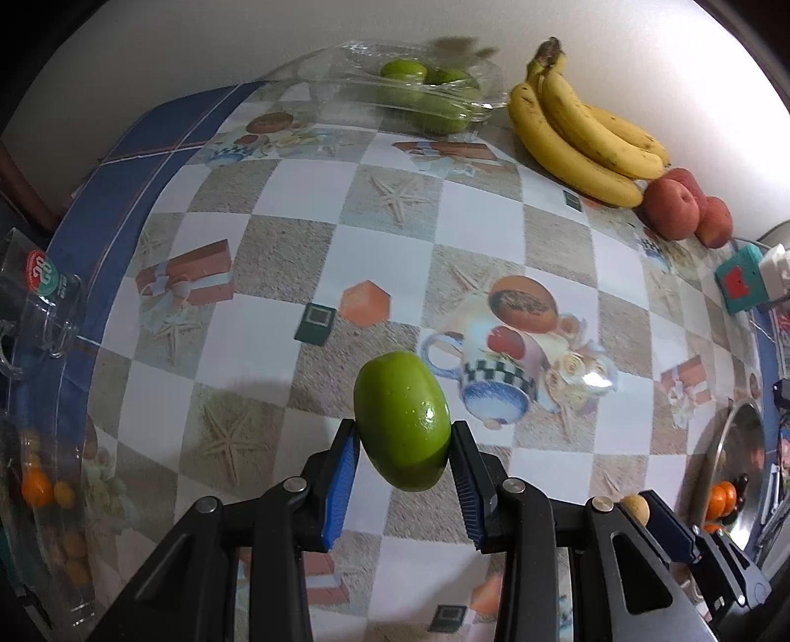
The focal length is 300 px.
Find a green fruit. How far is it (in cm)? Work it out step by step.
Location: (401, 413)
Edge pixels: (360, 438), (447, 407)
Size in pixels = sqrt((447 - 360)**2 + (438 - 407)**2) = 92 px
Physical size ~ 3.4 cm
Distance from the camera = focal length * physical size / size in pixels = 300 * 3.4 / 92 = 11.1 cm
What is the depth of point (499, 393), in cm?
17.0
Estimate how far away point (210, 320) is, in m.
0.166
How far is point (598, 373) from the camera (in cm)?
17.8
